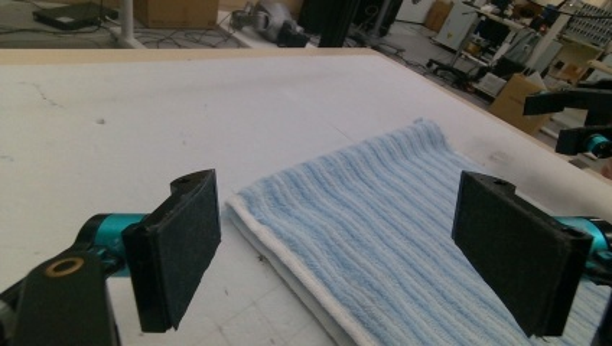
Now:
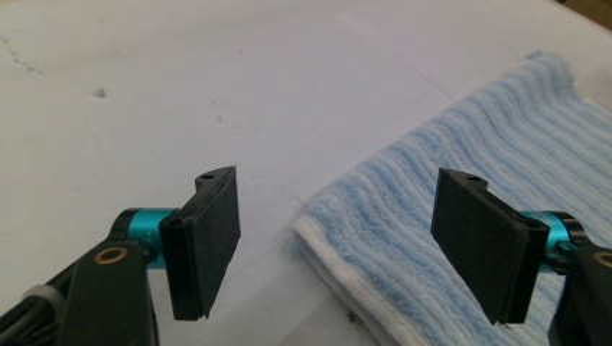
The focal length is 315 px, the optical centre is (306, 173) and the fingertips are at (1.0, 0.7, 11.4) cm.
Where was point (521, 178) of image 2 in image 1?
[395, 190]
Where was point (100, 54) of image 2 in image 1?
[103, 98]
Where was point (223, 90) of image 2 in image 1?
[189, 127]
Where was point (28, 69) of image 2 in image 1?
[51, 104]
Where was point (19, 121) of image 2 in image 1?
[43, 133]
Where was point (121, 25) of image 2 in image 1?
[121, 83]
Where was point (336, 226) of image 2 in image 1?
[255, 202]
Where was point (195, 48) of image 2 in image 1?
[172, 101]
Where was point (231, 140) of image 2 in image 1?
[191, 156]
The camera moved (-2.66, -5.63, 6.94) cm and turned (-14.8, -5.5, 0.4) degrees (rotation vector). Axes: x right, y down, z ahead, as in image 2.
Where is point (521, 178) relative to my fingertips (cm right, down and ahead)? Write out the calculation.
In image 1: (395, 190)
Lens distortion: small
With the camera's turn undone = (395, 190) rotated by (14.8, 5.5, -0.4) degrees = (431, 106)
Disparity in x = 431 - 521 = -90 px
Pixels from centre = 431 - 306 = 125 px
Depth = (focal length × move right - pixels from centre × move ahead) / disparity = (315 × (-2.66) - 125 × 6.94) / (-90) = (-837.9 - 867.5) / (-90) = -1705.4 / (-90) = 18.9 cm
Right of the camera ≈ 13.1 cm
Down from the camera ≈ 0.3 cm
Offset = (right, down, depth) - fingertips = (13.1, 0.3, 18.9) - (1.0, 0.7, 11.4) = (12.1, -0.4, 7.5) cm
Between the fingers? no
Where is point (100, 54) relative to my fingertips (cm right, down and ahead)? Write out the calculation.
In image 1: (103, 98)
Lens distortion: small
With the camera's turn undone = (103, 98) rotated by (14.8, 5.5, -0.4) degrees = (125, 13)
Disparity in y = 13 - 54 = -41 px
Pixels from centre = 13 - 173 = -160 px
Depth = (focal length × move down - pixels from centre × move ahead) / disparity = (315 × (-5.63) - (-160) × 6.94) / (-41) = (-1773.45 - (-1110.4)) / (-41) = -663.05 / (-41) = 16.2 cm
Right of the camera ≈ -10.8 cm
Down from the camera ≈ -6.2 cm
Offset = (right, down, depth) - fingertips = (-10.8, -6.2, 16.2) - (1.0, 0.7, 11.4) = (-11.8, -6.9, 4.8) cm
Between the fingers? no
